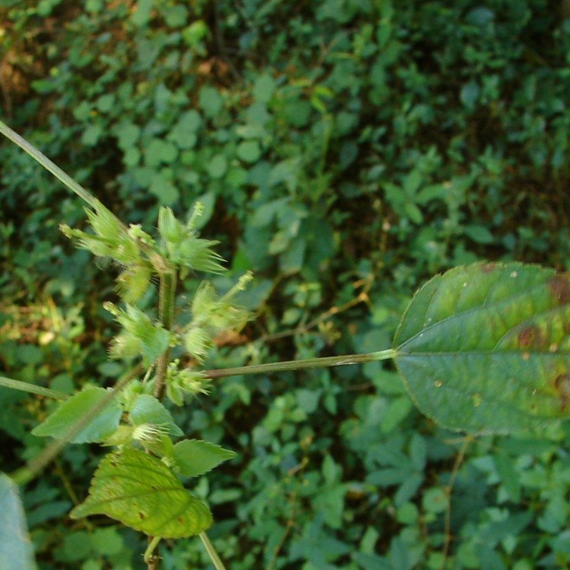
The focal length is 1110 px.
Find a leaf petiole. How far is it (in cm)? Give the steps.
Location: (302, 364)
Edge pixels: (203, 374), (395, 354)
Size in pixels = sqrt((395 - 203)**2 + (374 - 354)**2) = 193 px
True size ~ 5.6 cm
Depth = focal length * true size / size in pixels = 1110 * 5.6 / 193 = 32.2 cm
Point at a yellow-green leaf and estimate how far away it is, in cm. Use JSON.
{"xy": [523, 351], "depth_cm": 30.7}
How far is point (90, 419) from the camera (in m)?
0.312
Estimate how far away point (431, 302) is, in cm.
33.0
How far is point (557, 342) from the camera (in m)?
0.302
